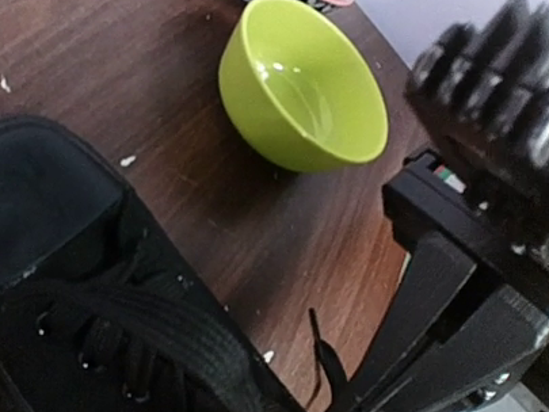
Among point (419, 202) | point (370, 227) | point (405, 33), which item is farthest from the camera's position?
point (405, 33)

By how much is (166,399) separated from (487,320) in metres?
0.095

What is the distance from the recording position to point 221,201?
0.236m

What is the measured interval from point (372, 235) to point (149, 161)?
168 mm

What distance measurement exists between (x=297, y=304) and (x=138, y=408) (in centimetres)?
13.0

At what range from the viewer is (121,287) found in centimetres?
12.7

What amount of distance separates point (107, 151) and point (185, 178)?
0.139ft

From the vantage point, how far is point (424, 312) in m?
0.121

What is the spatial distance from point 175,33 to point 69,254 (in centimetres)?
17.6

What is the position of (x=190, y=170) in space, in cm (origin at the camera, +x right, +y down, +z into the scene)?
(-4.3, -1.8, 22.9)

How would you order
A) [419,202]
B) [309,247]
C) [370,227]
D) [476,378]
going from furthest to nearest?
1. [370,227]
2. [309,247]
3. [419,202]
4. [476,378]

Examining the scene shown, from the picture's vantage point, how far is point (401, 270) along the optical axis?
325 millimetres

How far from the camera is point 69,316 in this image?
0.122 metres

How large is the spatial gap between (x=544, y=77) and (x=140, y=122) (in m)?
0.197

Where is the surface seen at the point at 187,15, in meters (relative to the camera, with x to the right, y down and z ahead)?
(-0.055, -0.123, 0.273)

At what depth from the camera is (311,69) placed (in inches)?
11.57

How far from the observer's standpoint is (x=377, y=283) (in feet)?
0.978

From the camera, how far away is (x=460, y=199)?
0.439 ft

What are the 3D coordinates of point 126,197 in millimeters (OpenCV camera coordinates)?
(-51, -3, 152)

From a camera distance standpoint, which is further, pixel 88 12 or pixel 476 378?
pixel 88 12

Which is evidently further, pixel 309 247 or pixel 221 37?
pixel 221 37

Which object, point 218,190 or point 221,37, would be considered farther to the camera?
point 221,37

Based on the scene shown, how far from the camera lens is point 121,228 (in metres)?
0.143
